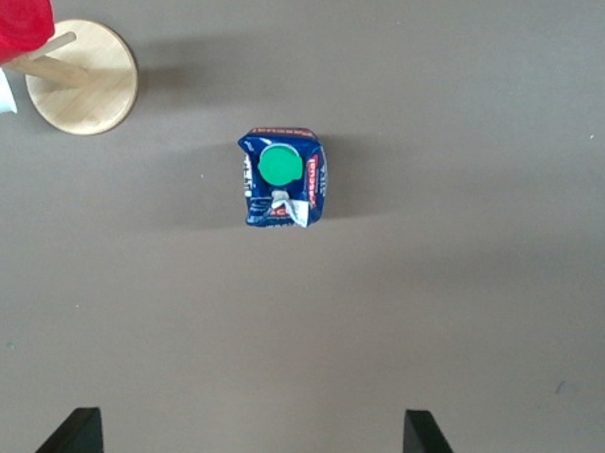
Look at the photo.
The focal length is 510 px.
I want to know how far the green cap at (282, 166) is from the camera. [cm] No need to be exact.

approximately 40 cm

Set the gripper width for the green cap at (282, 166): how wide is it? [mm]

approximately 34 mm

